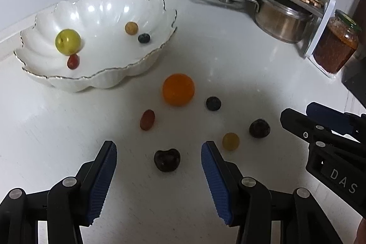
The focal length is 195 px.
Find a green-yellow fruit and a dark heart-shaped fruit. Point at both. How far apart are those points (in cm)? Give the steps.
Green-yellow fruit: pixel (68, 41), depth ≈ 30.3 cm
Dark heart-shaped fruit: pixel (166, 160), depth ≈ 20.3 cm
Offset in the image plane ≈ 23.3 cm
Depth offset = 30.3 − 20.3 = 10.0 cm
Total distance = √(offset in the image plane² + depth offset²) = √(23.3² + 10.0²) = 25.4 cm
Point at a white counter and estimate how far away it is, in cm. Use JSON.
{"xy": [3, 133], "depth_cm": 23.0}
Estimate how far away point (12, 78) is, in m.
0.307
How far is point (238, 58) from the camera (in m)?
0.351
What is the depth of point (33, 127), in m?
0.243
